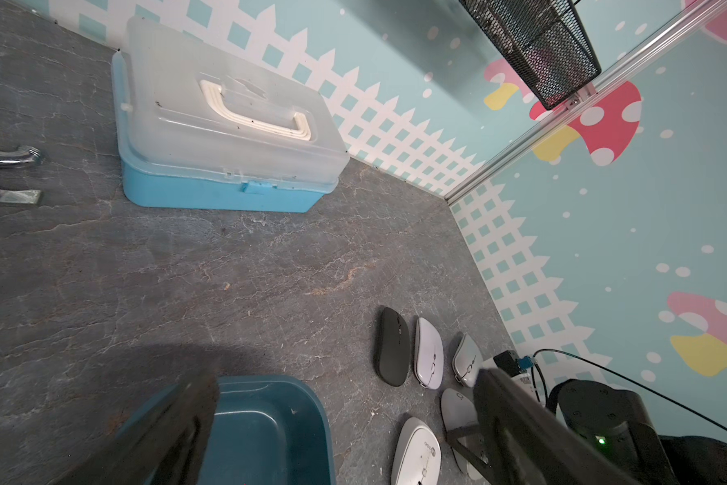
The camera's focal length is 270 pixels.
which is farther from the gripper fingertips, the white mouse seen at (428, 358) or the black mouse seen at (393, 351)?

The white mouse

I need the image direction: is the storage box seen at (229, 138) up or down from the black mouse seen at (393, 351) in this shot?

Up

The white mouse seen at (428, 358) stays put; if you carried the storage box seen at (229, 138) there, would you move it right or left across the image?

Right

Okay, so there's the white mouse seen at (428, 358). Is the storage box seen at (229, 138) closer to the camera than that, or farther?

Closer

